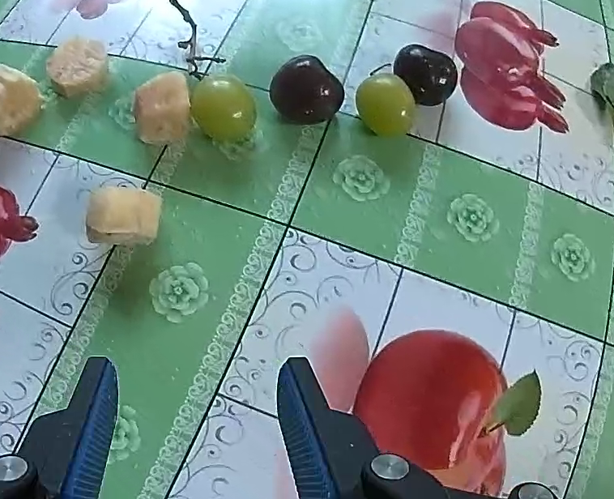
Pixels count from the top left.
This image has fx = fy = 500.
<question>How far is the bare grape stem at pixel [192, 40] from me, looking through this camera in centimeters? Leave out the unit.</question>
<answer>21.6</answer>
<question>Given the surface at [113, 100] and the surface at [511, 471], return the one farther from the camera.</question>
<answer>surface at [113, 100]</answer>
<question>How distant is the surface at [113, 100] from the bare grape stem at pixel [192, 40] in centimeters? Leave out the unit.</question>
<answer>4.7</answer>
